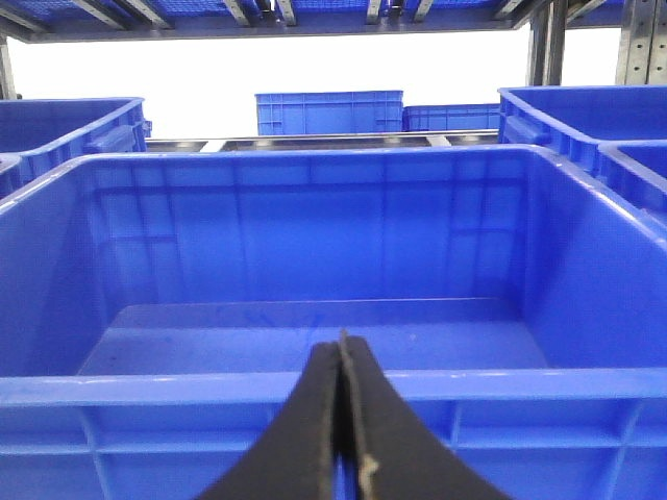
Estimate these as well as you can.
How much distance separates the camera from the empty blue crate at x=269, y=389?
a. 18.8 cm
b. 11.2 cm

a

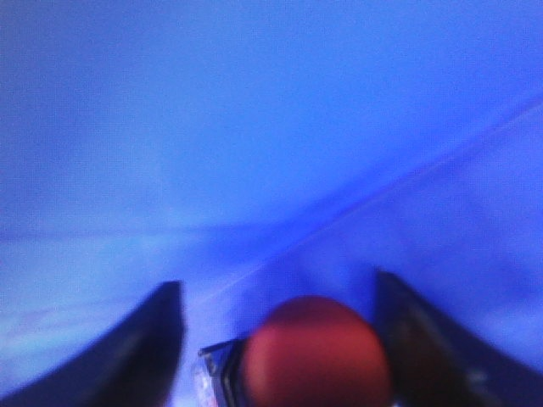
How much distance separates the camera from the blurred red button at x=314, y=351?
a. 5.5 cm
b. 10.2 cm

b

